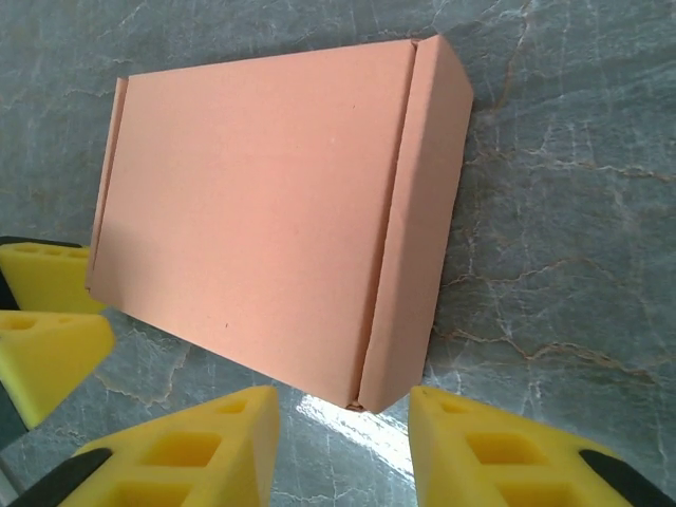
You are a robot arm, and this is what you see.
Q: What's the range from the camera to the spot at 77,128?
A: Estimated at 0.292m.
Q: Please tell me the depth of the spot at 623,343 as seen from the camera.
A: 0.114m from the camera.
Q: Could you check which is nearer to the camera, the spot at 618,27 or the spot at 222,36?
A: The spot at 618,27 is closer to the camera.
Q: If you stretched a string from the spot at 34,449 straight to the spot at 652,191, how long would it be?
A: Estimated: 0.384m.
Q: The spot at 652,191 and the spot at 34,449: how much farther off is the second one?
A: About 0.176m.
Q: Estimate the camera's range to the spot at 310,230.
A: It's about 0.122m away.
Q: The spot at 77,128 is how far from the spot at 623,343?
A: Estimated: 0.340m.
